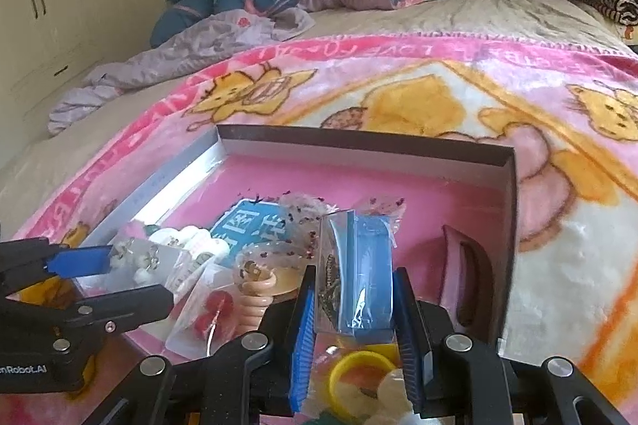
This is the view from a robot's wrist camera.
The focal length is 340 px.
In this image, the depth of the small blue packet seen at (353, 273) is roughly 10.8 centimetres.
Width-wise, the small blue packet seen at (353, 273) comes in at 2.5 centimetres.
